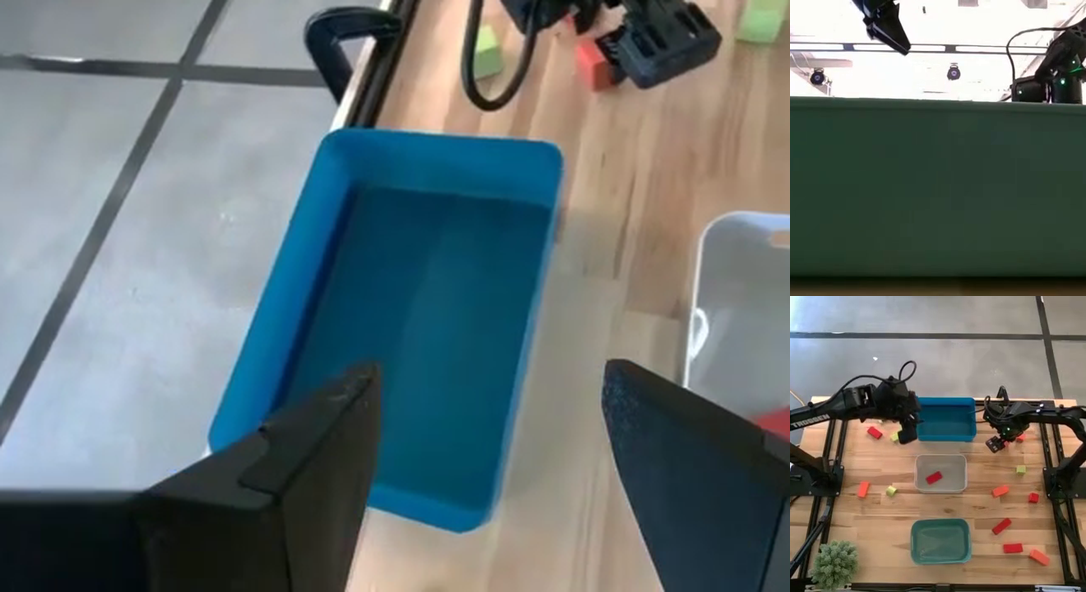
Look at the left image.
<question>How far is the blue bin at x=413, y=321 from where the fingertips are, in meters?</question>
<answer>0.309 m in a straight line.</answer>
